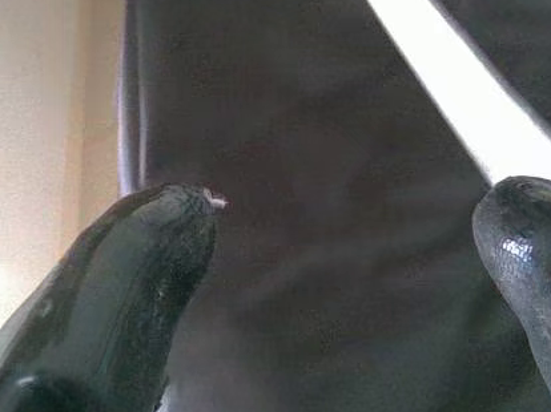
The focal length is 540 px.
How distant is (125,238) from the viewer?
2.90 inches

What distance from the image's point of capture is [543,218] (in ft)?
0.25

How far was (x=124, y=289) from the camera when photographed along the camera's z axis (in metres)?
0.07

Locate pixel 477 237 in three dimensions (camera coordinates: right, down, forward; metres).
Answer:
(0.036, 0.006, 0.096)

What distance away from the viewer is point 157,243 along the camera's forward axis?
75mm

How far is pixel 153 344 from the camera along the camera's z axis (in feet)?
0.23

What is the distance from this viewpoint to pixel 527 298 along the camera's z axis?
7.9 centimetres

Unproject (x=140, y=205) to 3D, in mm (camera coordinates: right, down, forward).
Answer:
(-20, 0, 83)

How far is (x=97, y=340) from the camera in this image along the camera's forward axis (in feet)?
0.20

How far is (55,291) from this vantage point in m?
0.07

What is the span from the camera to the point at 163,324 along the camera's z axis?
0.240 feet

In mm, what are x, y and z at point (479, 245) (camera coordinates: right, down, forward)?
(37, 7, 95)
